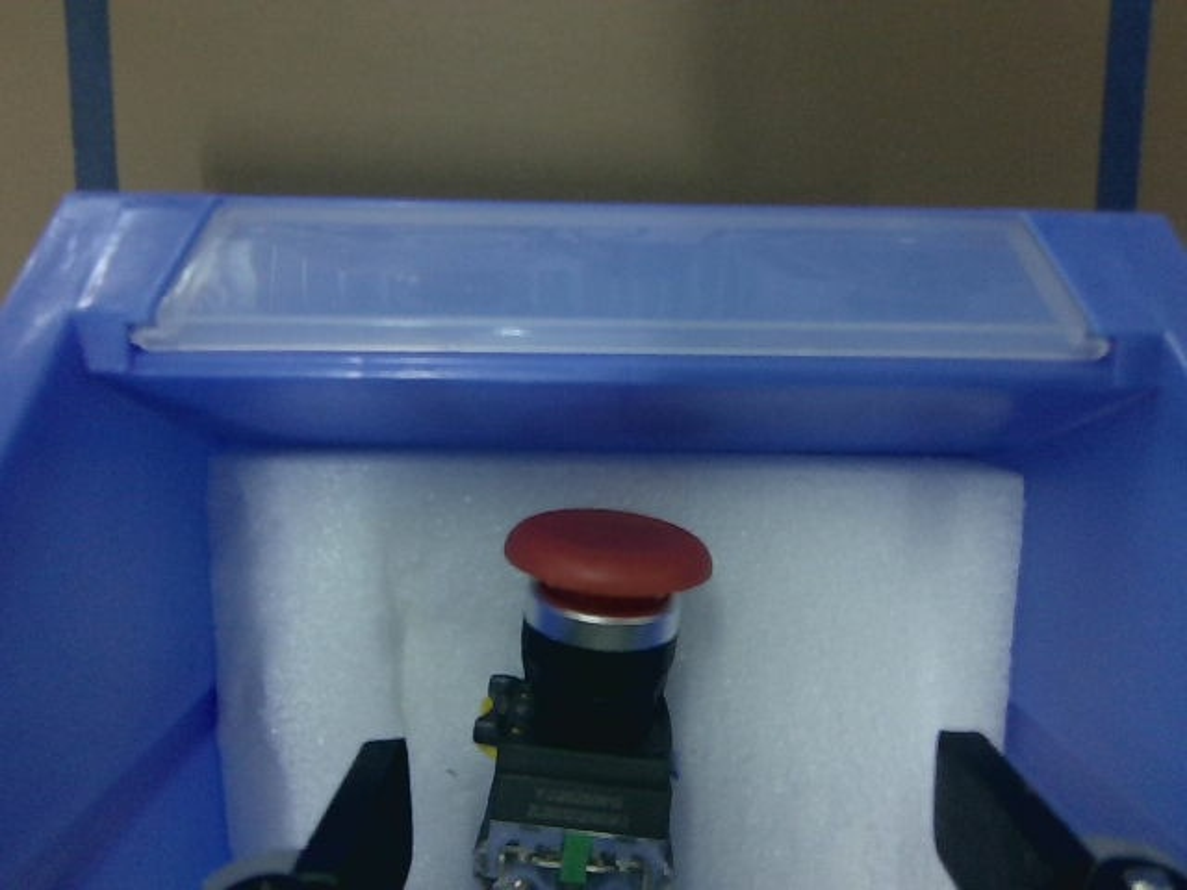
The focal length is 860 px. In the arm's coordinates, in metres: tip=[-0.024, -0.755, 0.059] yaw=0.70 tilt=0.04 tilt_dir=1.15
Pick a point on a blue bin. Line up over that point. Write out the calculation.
Blue bin: pixel (178, 329)
Spot straight below the gripper: (665, 756)
Error right in the image ≈ -0.079 m
Error up in the image ≈ 0.080 m
Image right, in the arm's axes = (cos(yaw), sin(yaw)) = (cos(0.70), sin(0.70)) = (0.765, 0.644)
Image up, in the arm's axes = (-sin(yaw), cos(yaw)) = (-0.644, 0.765)
Move = error right × image right + error up × image up = -0.079 × (0.765, 0.644) + 0.080 × (-0.644, 0.765) = (-0.112, 0.010) m
Target = tip + move = (-0.024, -0.755) + (-0.112, 0.010) = (-0.136, -0.745) m
Length of the move = √((-0.112)² + 0.010²) = 0.112 m
Already lined up (within 0.02 m)? 0.112 ≥ 0.02, so no
